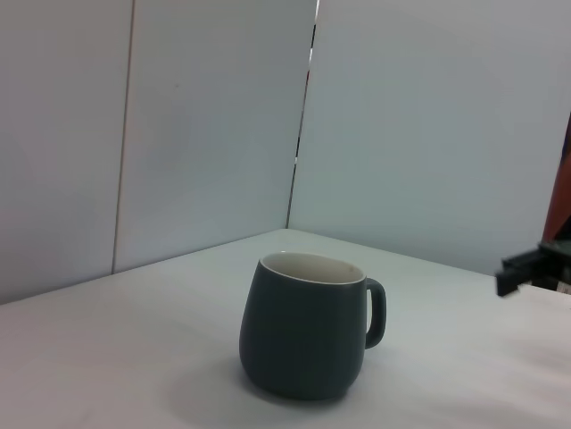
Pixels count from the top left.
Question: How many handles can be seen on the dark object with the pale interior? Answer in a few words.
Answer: One handle

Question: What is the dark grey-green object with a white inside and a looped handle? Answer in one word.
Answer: Mug

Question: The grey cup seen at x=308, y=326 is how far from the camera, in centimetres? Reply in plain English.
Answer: The distance from the camera to the grey cup seen at x=308, y=326 is 36.2 cm.

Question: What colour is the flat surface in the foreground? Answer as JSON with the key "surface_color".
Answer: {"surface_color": "white"}

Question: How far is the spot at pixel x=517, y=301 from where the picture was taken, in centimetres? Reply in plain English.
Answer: Measured from the camera, the spot at pixel x=517, y=301 is 68.7 cm away.

